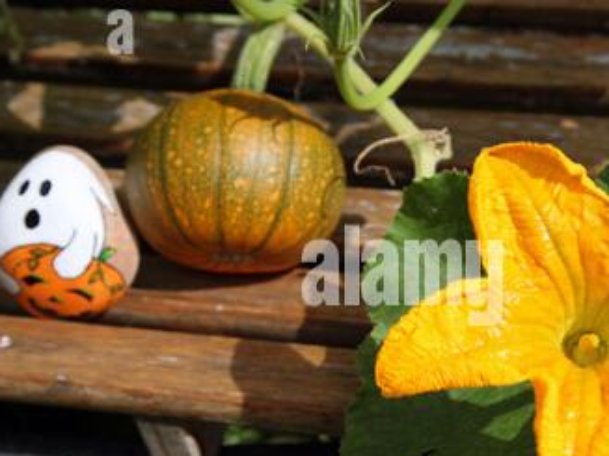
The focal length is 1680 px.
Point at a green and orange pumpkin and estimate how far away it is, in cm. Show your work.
Position in the image: (235, 183)
Opposite edges: (127, 179), (343, 185)
Span in the image = √((343 − 127)² + (185 − 179)²) = 216 px
True span ≈ 9.6 cm
Distance from the camera = focal length × true span ÷ span in the image = 1680 × 9.6 ÷ 216 = 74.7 cm
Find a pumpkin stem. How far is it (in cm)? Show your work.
Position in the image: (257, 58)
Opposite edges: (243, 88), (276, 23)
Span in the image = √((276 − 243)² + (88 − 23)²) = 73 px
True span ≈ 3.4 cm
Distance from the camera = focal length × true span ÷ span in the image = 1680 × 3.4 ÷ 73 = 78.2 cm
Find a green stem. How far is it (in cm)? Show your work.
Position in the image: (384, 108)
Opposite edges: (291, 13), (436, 170)
Span in the image = √((436 − 291)² + (170 − 13)²) = 214 px
True span ≈ 9.6 cm
Distance from the camera = focal length × true span ÷ span in the image = 1680 × 9.6 ÷ 214 = 75.4 cm
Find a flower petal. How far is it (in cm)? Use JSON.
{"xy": [587, 445], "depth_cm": 57.9}
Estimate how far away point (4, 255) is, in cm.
74.4
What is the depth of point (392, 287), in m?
0.676
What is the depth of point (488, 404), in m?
0.676
